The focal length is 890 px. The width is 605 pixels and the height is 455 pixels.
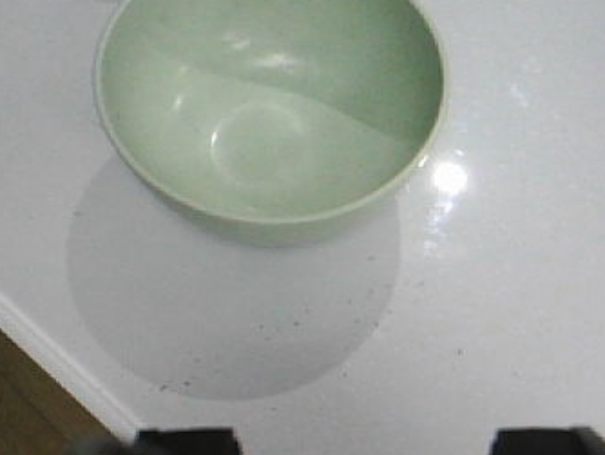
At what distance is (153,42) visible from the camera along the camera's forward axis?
0.365 metres

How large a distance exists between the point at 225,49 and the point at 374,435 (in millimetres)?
174

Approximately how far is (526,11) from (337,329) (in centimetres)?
19.4

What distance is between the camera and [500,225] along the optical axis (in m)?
0.381

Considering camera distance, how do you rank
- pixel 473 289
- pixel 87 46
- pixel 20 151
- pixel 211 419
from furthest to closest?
pixel 87 46, pixel 20 151, pixel 473 289, pixel 211 419

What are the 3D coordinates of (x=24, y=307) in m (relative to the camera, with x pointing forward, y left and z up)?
(0.359, 0.110, -0.032)

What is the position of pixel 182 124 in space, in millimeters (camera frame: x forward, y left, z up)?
(378, 50, 43)

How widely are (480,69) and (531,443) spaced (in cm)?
33.8

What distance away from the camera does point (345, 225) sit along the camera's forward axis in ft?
1.097

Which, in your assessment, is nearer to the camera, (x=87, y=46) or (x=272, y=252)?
(x=272, y=252)

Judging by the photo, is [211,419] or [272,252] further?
[272,252]

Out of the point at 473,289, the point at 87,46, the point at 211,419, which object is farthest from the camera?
the point at 87,46

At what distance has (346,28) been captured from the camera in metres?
0.381

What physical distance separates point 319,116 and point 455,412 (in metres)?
0.139

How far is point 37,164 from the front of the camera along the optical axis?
389 mm

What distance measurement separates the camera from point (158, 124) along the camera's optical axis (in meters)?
0.368

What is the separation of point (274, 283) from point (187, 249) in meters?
0.039

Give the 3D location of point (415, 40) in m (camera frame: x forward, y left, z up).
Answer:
(0.357, -0.045, 0.074)

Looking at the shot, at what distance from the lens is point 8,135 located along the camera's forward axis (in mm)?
396

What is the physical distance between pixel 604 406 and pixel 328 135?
160mm

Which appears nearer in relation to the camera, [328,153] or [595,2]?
[328,153]

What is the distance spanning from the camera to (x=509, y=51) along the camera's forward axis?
1.400 ft

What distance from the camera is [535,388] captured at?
0.348m
